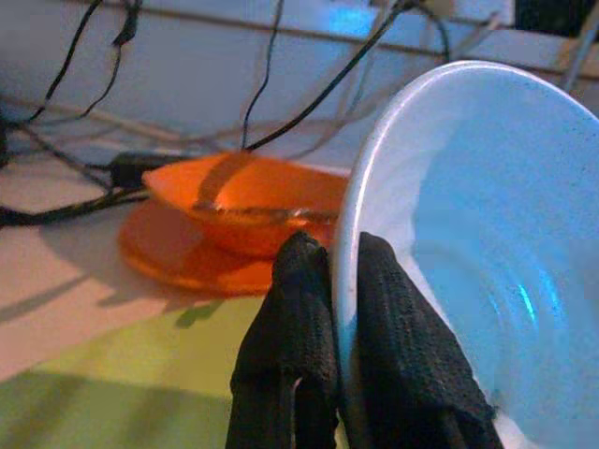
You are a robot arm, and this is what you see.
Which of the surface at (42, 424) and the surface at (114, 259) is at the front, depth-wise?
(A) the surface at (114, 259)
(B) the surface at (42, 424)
(B) the surface at (42, 424)
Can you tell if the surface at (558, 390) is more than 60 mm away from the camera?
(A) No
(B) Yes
(B) Yes
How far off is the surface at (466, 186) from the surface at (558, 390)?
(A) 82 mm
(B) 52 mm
(A) 82 mm
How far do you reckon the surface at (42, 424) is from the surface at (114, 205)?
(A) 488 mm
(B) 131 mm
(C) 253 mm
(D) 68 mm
(C) 253 mm
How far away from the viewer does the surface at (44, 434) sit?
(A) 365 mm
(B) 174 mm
(B) 174 mm
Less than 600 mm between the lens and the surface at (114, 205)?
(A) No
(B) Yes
(B) Yes
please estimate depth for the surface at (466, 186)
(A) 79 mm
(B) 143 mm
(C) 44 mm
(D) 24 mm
(B) 143 mm
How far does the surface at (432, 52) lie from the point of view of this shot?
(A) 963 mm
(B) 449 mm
(B) 449 mm
